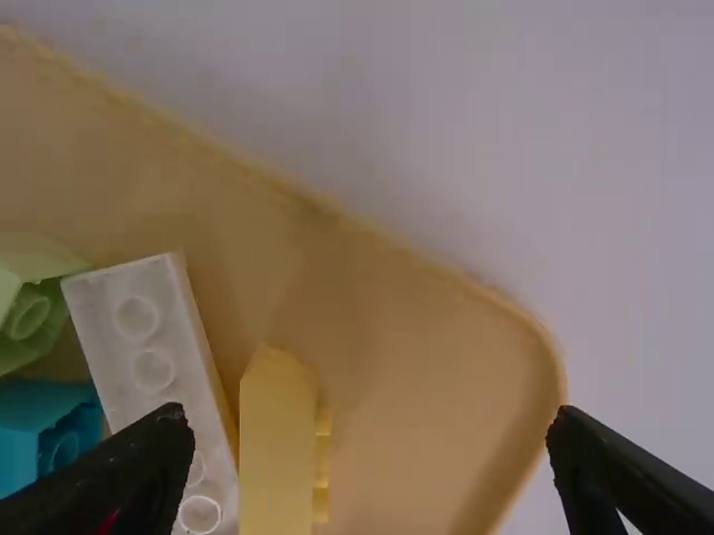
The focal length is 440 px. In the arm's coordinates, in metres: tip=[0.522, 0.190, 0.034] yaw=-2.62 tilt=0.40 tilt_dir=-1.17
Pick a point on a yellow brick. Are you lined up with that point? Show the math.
Yellow brick: at (277, 447)
Where the gripper would land: (360, 367)
Error right in the picture ≈ -0.022 m
Error up in the picture ≈ -0.013 m
Picture right, in the arm's axes = (cos(yaw), sin(yaw)) = (cos(-2.62), sin(-2.62)) = (-0.867, -0.498)
Picture up, in the arm's axes = (-sin(yaw), cos(yaw)) = (0.498, -0.867)
Move = error right × picture right + error up × picture up = -0.022 × (-0.867, -0.498) + (-0.013) × (0.498, -0.867) = (0.013, 0.022) m
Goal = tip + move = (0.522, 0.190) + (0.013, 0.022) = (0.535, 0.212) m
Length of the move = √(0.013² + 0.022²) = 0.026 m
Lined up (within 0.02 m)? 0.026 ≥ 0.02, so no
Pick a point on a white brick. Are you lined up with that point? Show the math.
White brick: at (157, 369)
Where the gripper would land: (360, 367)
Error right in the picture ≈ -0.060 m
Error up in the picture ≈ 0.004 m
Picture right, in the arm's axes = (cos(yaw), sin(yaw)) = (cos(-2.62), sin(-2.62)) = (-0.867, -0.498)
Picture up, in the arm's axes = (-sin(yaw), cos(yaw)) = (0.498, -0.867)
Move = error right × picture right + error up × picture up = -0.060 × (-0.867, -0.498) + 0.004 × (0.498, -0.867) = (0.054, 0.026) m
Goal = tip + move = (0.522, 0.190) + (0.054, 0.026) = (0.576, 0.216) m
Length of the move = √(0.054² + 0.026²) = 0.060 m
Lined up (within 0.02 m)? 0.060 ≥ 0.02, so no
